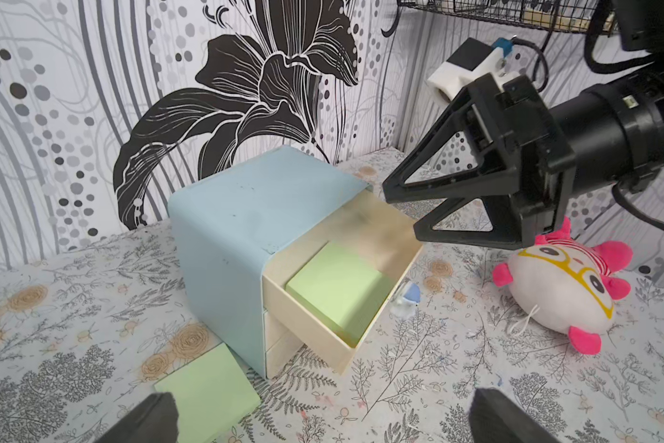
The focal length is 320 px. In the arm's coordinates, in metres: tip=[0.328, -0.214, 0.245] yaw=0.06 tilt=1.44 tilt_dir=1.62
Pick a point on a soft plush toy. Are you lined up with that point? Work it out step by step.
Soft plush toy: at (558, 278)
Going straight down, the gripper lands: below the picture
Error right in the picture ≈ 0.314 m
Error up in the picture ≈ 0.242 m
Picture right, in the arm's axes = (cos(yaw), sin(yaw)) = (cos(0.06), sin(0.06)) = (0.998, 0.060)
Picture up, in the arm's axes = (-sin(yaw), cos(yaw)) = (-0.060, 0.998)
Move = error right × picture right + error up × picture up = 0.314 × (0.998, 0.060) + 0.242 × (-0.060, 0.998) = (0.299, 0.260) m
New position = tip + move = (0.328, -0.214) + (0.299, 0.260) = (0.627, 0.046) m
Length of the move = √(0.299² + 0.260²) = 0.396 m
Lined up (within 0.02 m)? 0.396 ≥ 0.02, so no
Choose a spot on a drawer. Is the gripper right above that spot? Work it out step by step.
Drawer: at (368, 225)
Going straight down, the gripper lands: below the picture
Error right in the picture ≈ 0.066 m
Error up in the picture ≈ 0.244 m
Picture right, in the arm's axes = (cos(yaw), sin(yaw)) = (cos(0.06), sin(0.06)) = (0.998, 0.060)
Picture up, in the arm's axes = (-sin(yaw), cos(yaw)) = (-0.060, 0.998)
Move = error right × picture right + error up × picture up = 0.066 × (0.998, 0.060) + 0.244 × (-0.060, 0.998) = (0.051, 0.247) m
New position = tip + move = (0.328, -0.214) + (0.051, 0.247) = (0.379, 0.033) m
Length of the move = √(0.051² + 0.247²) = 0.252 m
Lined up (within 0.02 m)? 0.252 ≥ 0.02, so no
